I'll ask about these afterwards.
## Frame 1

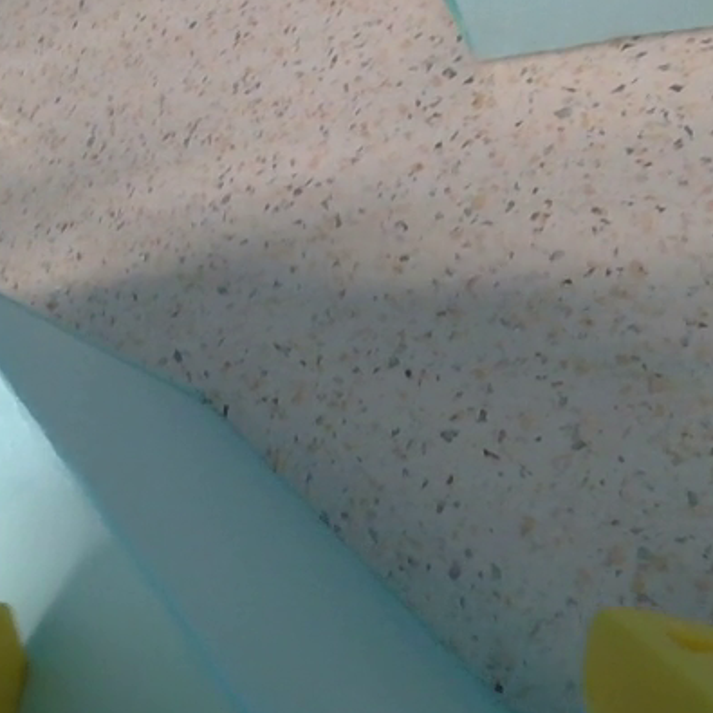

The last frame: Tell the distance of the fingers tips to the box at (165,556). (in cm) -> 2.3 centimeters
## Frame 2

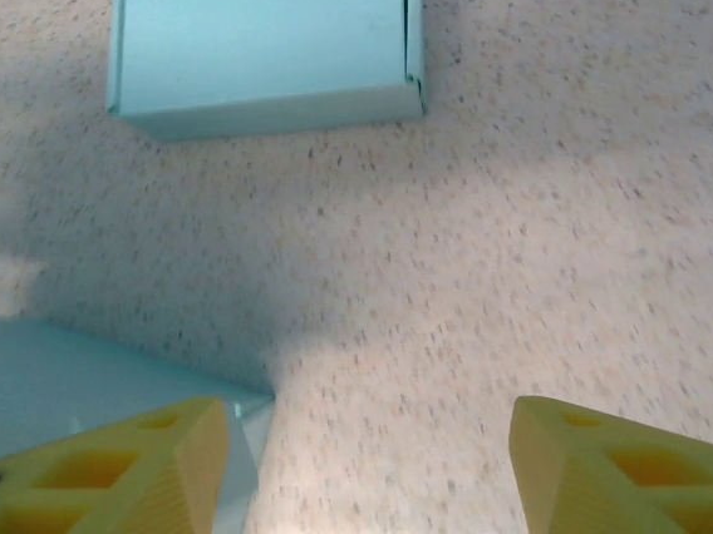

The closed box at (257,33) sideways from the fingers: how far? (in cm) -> Left by 4.9 centimeters
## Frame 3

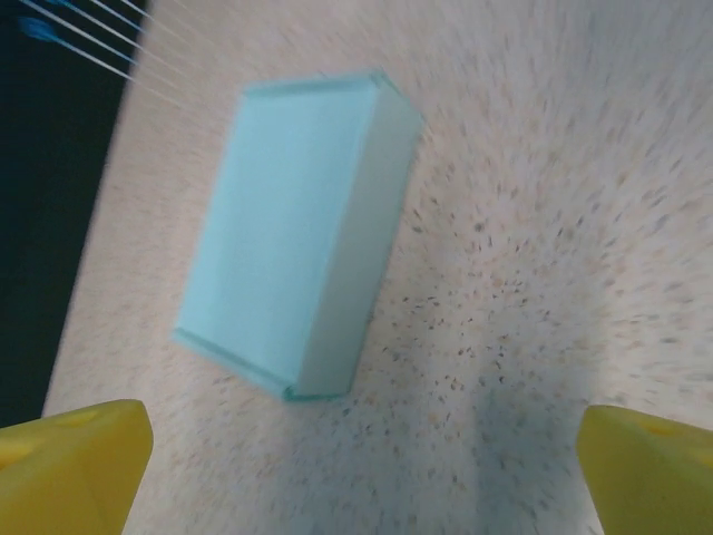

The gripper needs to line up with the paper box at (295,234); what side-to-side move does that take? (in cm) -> Left by 3.2 centimeters
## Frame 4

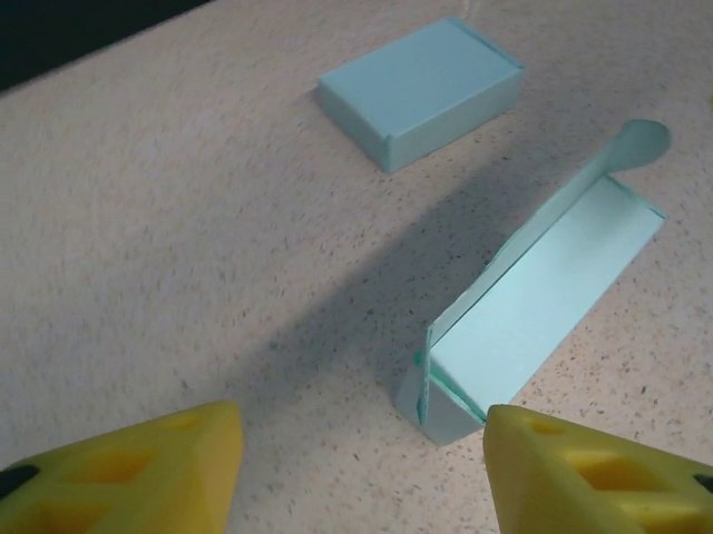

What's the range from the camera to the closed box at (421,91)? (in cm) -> 36.9 centimeters
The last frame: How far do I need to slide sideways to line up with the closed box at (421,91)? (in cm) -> Right by 4.8 centimeters
